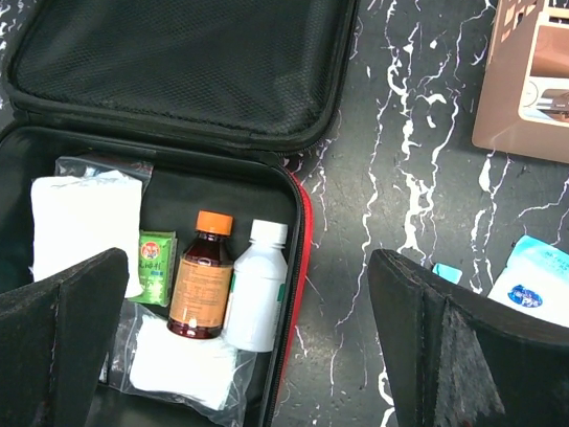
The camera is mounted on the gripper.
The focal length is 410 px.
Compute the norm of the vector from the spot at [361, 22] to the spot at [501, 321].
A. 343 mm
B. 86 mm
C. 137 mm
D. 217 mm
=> A. 343 mm
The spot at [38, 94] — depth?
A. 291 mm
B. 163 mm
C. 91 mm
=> A. 291 mm
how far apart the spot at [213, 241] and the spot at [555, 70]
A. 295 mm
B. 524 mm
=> A. 295 mm
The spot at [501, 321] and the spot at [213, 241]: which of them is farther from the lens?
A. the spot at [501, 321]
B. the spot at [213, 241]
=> B. the spot at [213, 241]
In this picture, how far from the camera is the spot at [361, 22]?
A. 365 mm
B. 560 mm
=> A. 365 mm
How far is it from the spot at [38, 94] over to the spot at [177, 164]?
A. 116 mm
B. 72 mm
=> A. 116 mm
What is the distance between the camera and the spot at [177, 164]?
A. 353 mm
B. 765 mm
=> A. 353 mm
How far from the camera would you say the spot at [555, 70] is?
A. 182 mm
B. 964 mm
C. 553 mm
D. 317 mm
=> D. 317 mm
